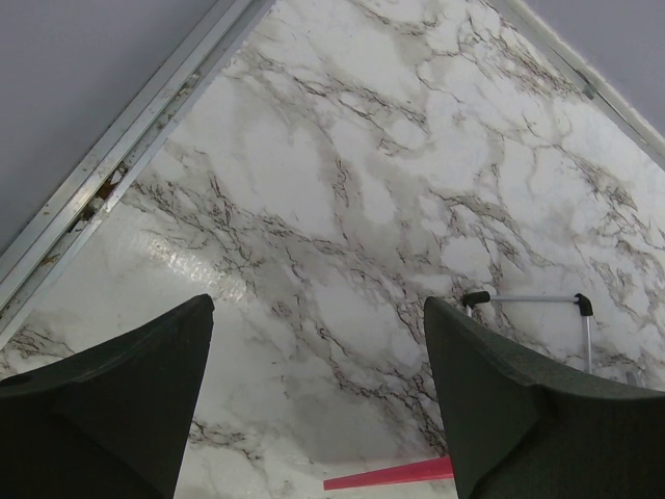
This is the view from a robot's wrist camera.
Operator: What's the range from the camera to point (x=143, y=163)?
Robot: 29.2 centimetres
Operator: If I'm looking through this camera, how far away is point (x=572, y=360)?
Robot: 40.6 centimetres
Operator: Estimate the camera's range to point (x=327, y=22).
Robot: 35.0 centimetres
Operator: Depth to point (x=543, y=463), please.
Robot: 6.5 centimetres
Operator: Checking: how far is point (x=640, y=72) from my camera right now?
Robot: 45.1 centimetres
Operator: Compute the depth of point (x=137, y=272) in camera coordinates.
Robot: 28.0 centimetres
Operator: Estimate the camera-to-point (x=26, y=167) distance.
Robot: 25.7 centimetres
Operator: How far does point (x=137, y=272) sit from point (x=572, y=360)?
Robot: 40.7 centimetres
